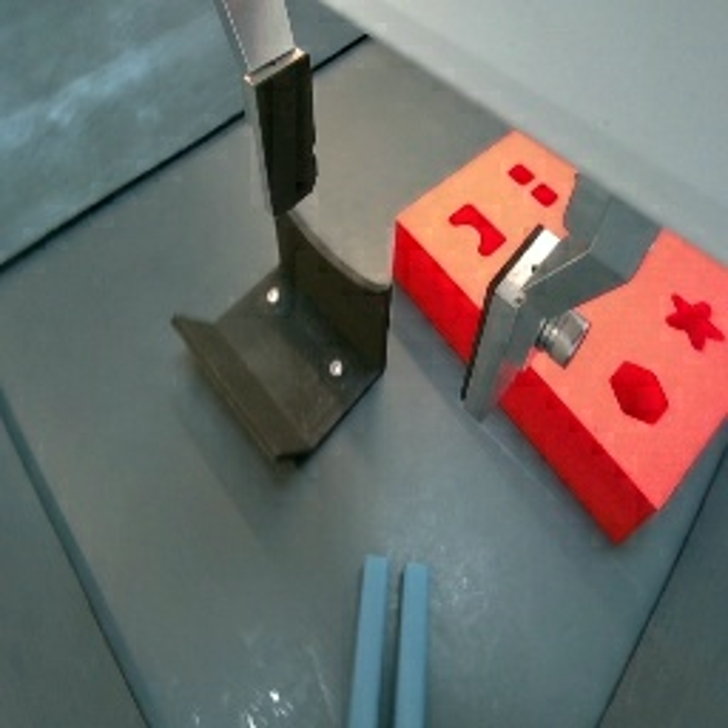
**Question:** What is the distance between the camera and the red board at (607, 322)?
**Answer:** 30.7 centimetres from the camera.

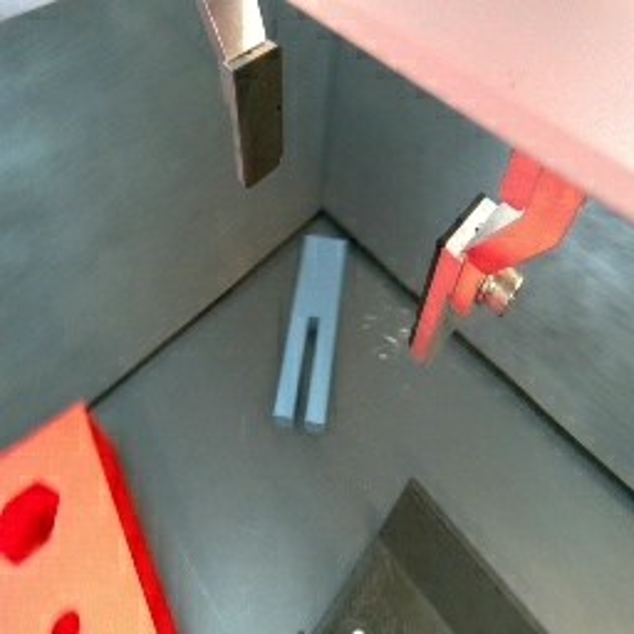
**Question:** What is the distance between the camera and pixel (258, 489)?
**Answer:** 28.5 centimetres from the camera.

